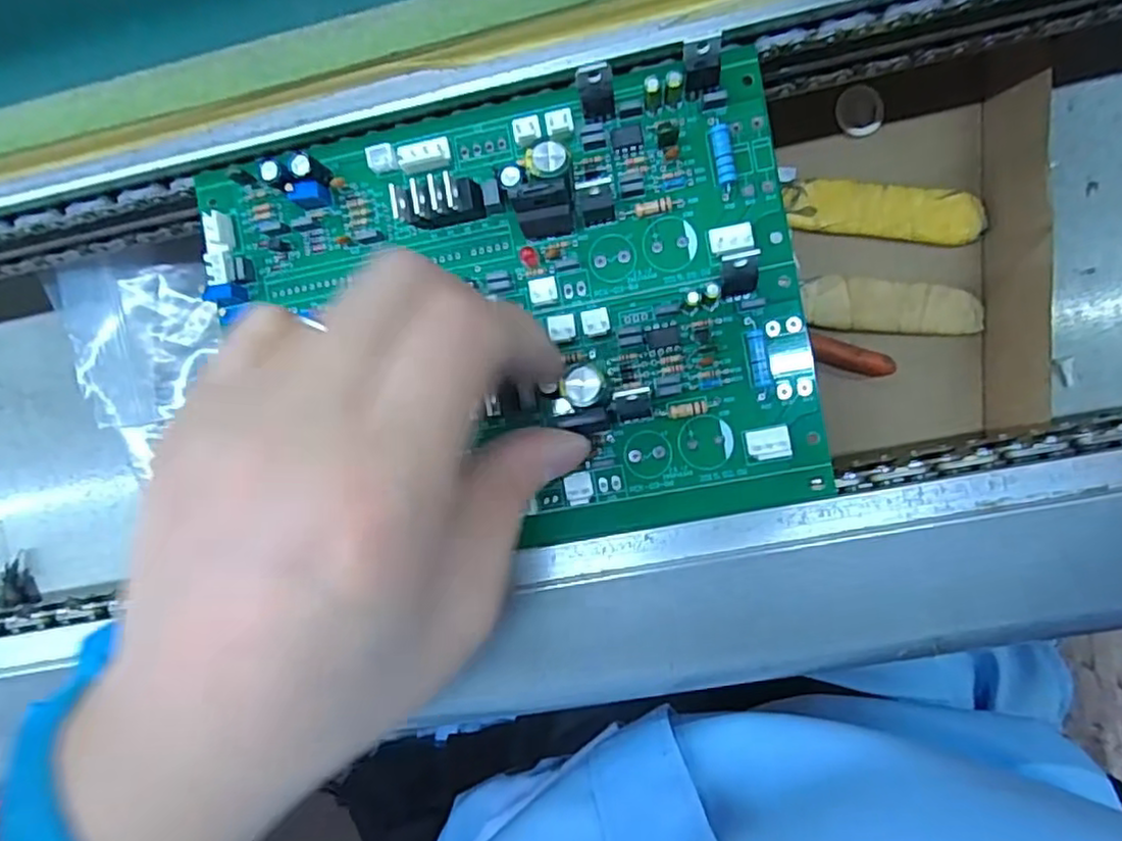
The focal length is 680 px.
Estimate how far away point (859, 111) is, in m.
0.29
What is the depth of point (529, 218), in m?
0.19
